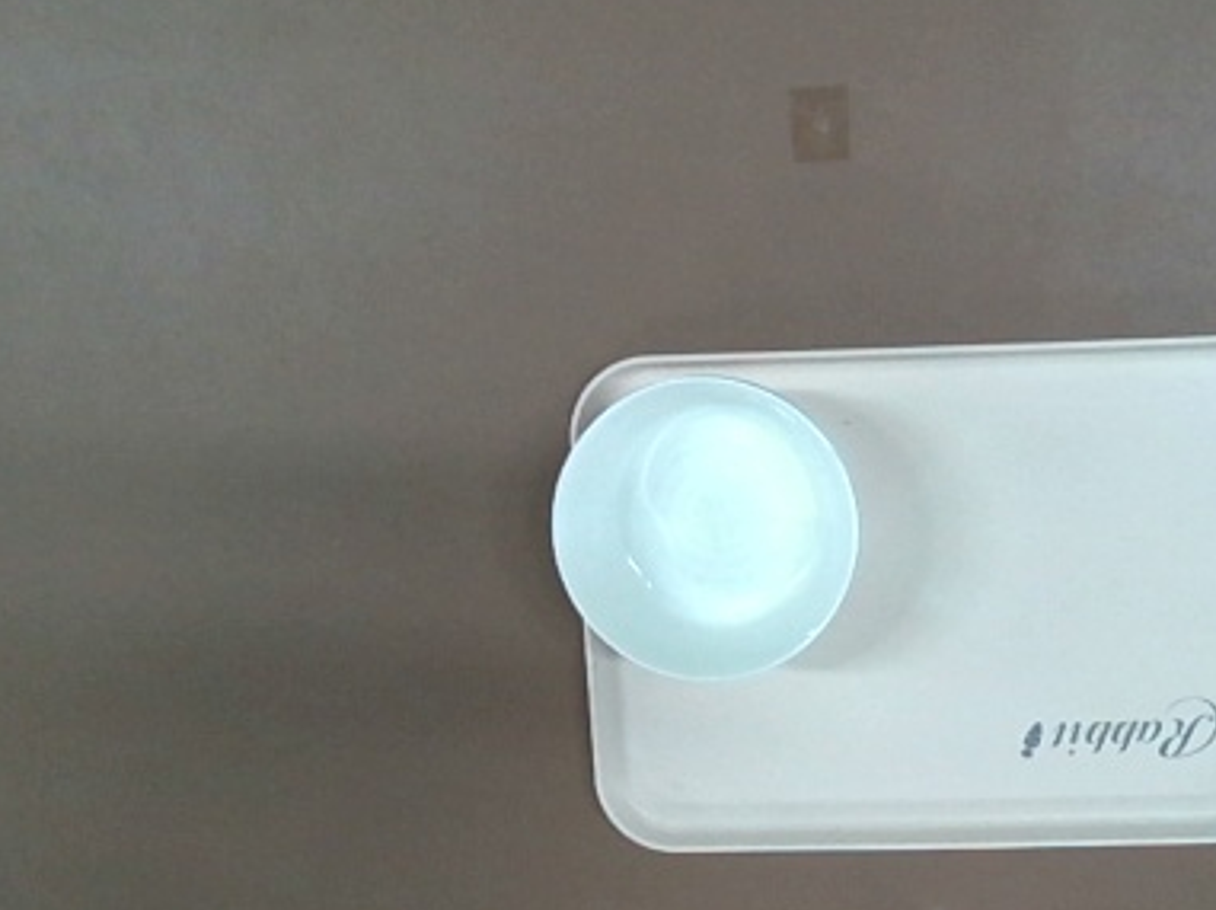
the light blue cup breadth (centimeters): 12
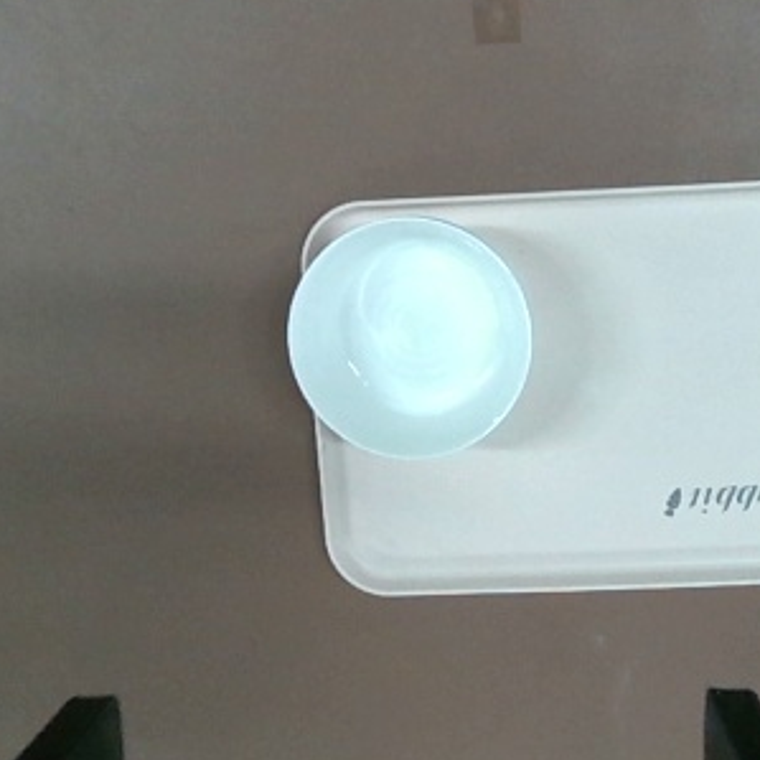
the plain light blue cup breadth (centimeters): 12
